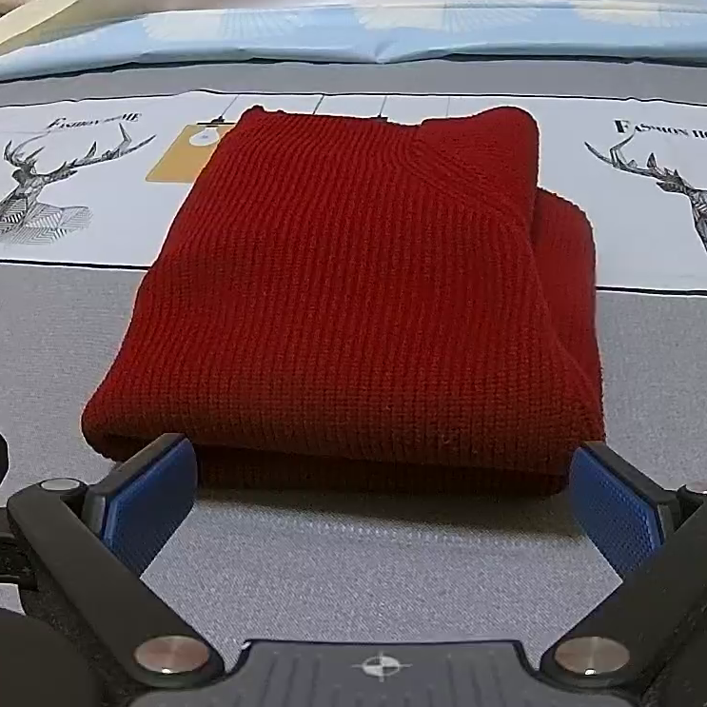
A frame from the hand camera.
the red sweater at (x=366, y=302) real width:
25.0 cm.
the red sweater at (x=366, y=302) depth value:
33.6 cm.
